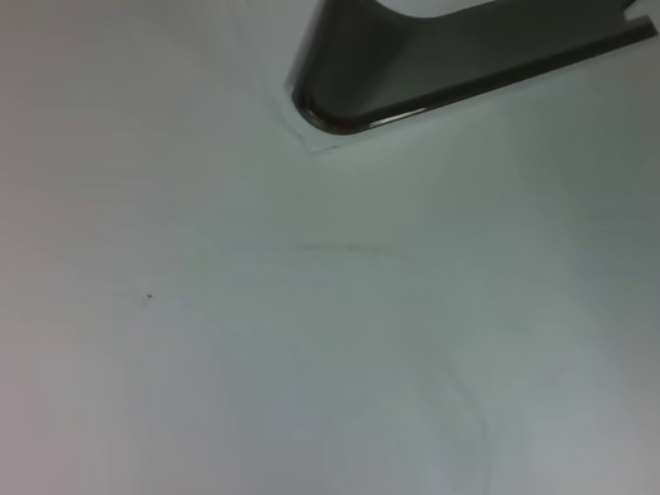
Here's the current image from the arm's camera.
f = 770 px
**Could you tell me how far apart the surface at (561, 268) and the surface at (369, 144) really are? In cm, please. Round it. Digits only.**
8

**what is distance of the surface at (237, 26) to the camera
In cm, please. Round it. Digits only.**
26

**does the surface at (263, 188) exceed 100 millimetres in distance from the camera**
Yes.

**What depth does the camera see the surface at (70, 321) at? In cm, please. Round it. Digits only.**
25

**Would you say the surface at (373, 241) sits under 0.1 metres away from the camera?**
No.

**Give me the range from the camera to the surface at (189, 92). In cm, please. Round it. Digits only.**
26

